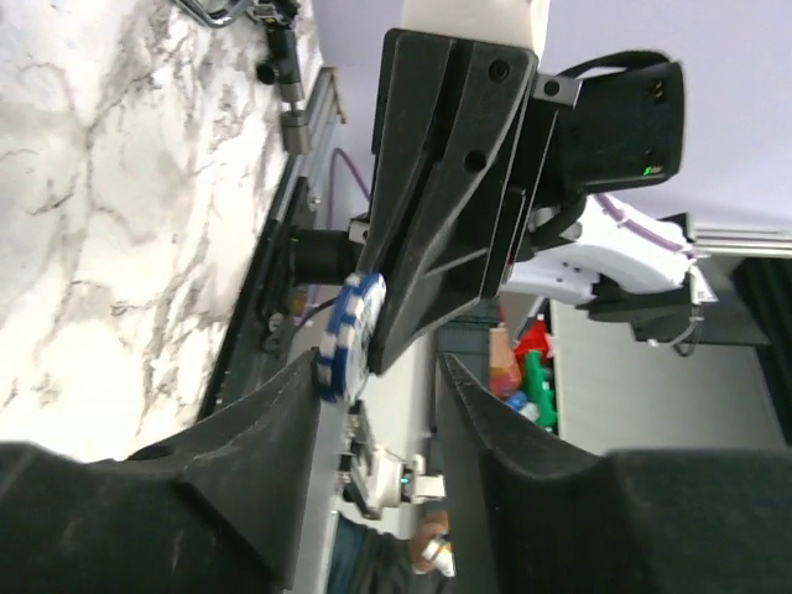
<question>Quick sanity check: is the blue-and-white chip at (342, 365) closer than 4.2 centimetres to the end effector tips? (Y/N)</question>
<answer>Y</answer>
